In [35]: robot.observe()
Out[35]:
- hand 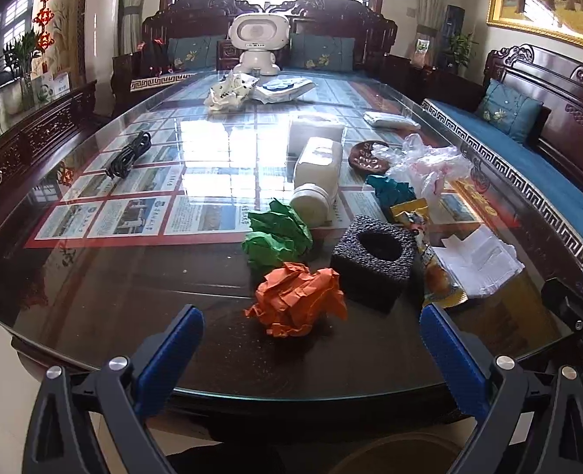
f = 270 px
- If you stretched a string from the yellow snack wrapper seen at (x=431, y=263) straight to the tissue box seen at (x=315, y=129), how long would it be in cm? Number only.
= 26.2
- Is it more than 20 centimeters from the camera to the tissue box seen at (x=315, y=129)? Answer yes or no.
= yes
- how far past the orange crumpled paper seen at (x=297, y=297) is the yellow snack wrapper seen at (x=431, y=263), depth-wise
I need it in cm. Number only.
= 3.9
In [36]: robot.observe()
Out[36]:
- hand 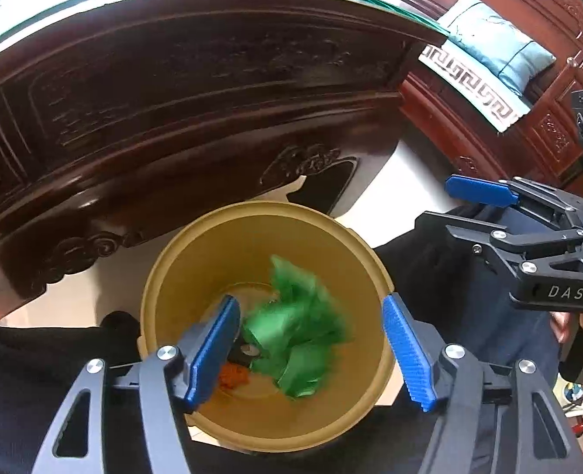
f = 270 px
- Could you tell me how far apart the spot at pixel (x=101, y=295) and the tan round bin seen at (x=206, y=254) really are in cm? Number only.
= 33.8
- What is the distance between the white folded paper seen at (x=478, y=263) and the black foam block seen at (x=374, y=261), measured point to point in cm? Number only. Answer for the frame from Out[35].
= 12.5
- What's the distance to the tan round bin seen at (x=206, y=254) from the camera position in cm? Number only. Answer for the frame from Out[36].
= 32.0
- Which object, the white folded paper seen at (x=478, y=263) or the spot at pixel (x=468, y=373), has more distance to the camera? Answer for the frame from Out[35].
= white folded paper seen at (x=478, y=263)
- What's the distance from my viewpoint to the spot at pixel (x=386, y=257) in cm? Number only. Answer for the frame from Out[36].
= 39.4
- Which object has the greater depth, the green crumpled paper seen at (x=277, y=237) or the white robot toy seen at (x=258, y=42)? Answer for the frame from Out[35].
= white robot toy
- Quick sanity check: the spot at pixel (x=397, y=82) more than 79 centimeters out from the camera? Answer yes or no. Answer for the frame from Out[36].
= no
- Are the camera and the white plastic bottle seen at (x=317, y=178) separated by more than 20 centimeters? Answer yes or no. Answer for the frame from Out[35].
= yes
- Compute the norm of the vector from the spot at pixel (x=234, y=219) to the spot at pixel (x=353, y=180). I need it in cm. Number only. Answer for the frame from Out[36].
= 25.1
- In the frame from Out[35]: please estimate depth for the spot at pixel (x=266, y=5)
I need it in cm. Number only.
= 160.3
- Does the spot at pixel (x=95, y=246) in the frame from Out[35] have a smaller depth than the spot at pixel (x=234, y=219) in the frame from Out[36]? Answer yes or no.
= yes
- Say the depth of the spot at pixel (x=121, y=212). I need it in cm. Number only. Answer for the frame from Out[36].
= 22.3
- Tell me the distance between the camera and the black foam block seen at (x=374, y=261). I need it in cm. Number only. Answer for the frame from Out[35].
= 20.9
